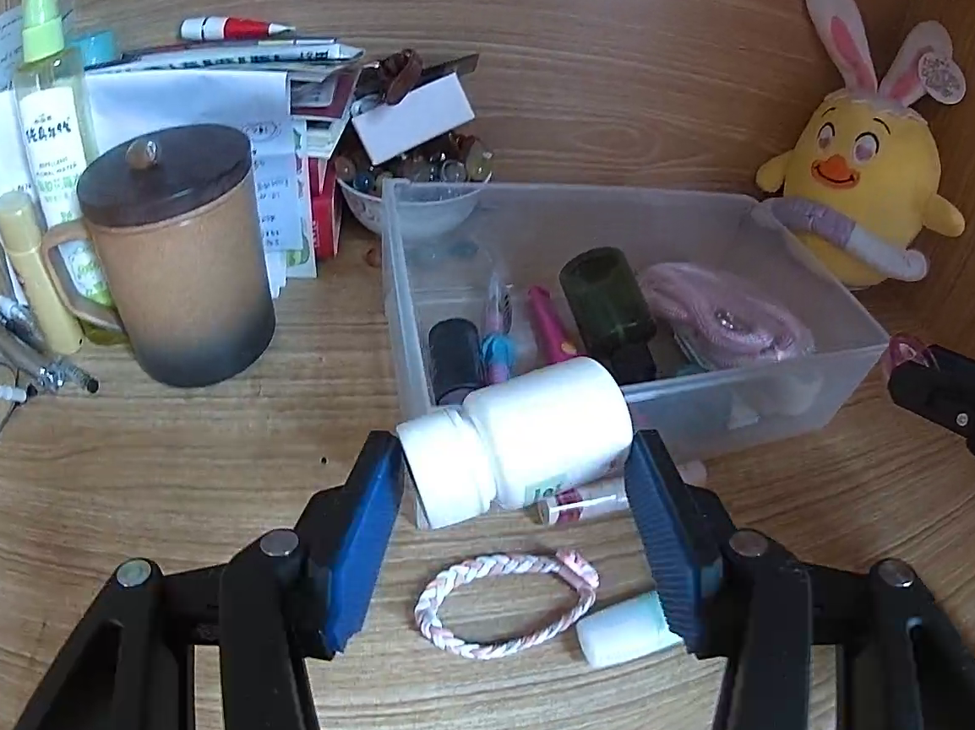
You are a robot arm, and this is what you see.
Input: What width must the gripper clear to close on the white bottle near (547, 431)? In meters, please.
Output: 0.027 m
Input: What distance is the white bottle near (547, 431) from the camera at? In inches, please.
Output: 4.1 in
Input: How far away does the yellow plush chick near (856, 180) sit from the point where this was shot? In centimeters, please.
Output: 34.1 cm
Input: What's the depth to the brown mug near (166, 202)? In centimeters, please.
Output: 16.6 cm
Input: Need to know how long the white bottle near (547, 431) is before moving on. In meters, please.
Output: 0.047 m
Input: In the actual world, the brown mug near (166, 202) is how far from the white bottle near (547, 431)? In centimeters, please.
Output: 16.9 cm
